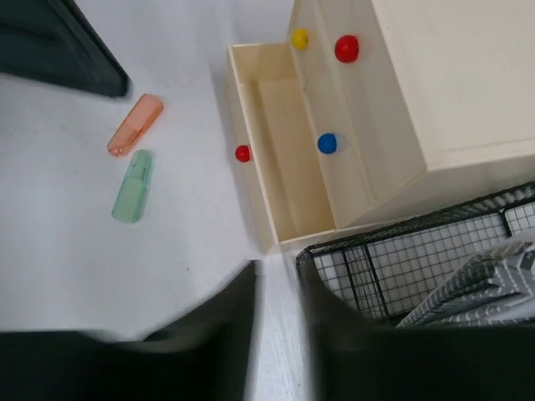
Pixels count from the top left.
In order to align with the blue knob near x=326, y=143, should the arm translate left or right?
right

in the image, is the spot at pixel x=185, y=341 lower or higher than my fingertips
lower

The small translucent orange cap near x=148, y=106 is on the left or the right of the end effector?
left

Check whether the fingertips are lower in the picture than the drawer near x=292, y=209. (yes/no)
yes

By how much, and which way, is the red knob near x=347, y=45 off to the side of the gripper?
right by 4.4 centimetres

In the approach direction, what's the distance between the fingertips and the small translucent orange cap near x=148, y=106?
roughly 28.6 centimetres

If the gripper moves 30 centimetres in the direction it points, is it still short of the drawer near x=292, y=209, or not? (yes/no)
no

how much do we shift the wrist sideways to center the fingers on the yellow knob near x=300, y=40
right by 1.4 centimetres

